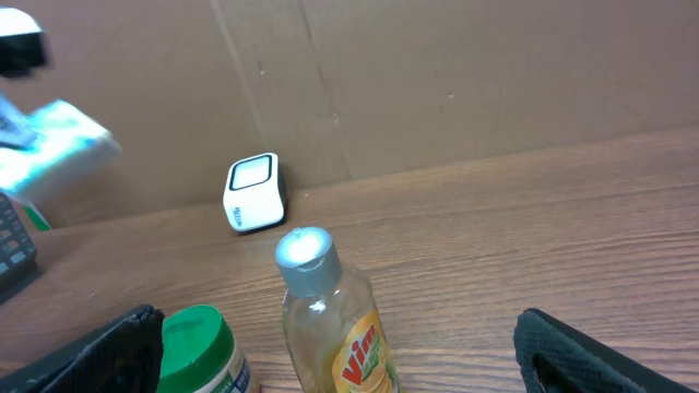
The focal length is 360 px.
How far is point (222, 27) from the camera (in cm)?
57.2
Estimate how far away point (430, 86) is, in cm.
55.0
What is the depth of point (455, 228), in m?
0.435
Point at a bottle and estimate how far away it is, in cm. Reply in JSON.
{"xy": [333, 332], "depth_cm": 18.6}
